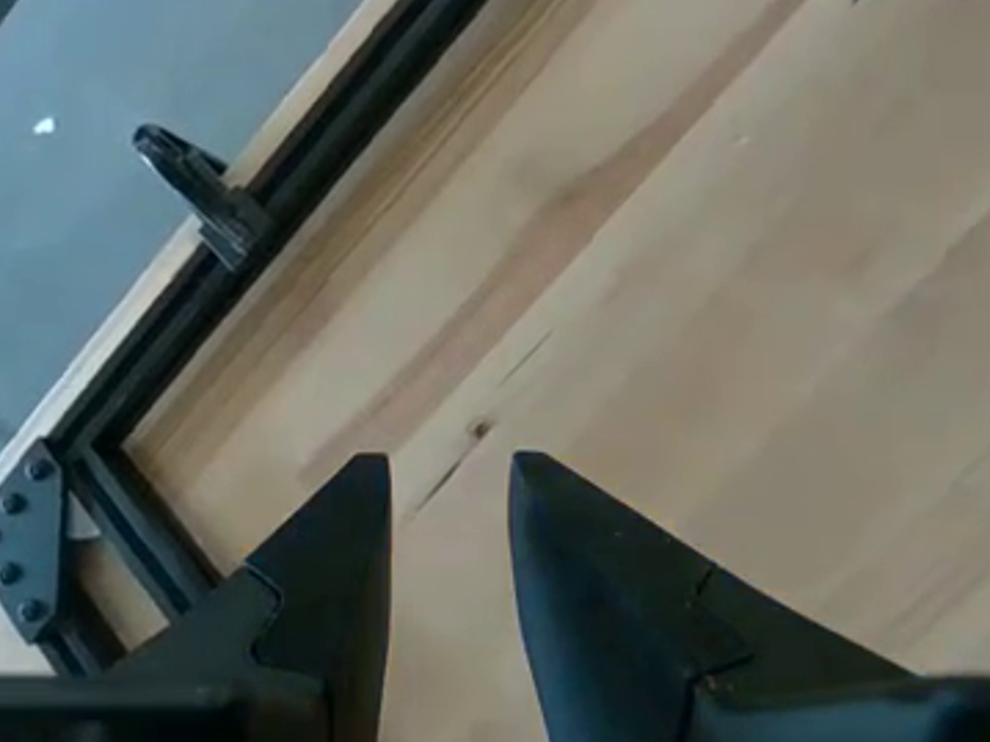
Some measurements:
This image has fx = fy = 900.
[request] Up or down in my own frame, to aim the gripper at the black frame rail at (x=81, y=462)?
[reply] Down.
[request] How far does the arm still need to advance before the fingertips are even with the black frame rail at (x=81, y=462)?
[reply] Approximately 24 cm.
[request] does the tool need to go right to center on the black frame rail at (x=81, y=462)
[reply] no
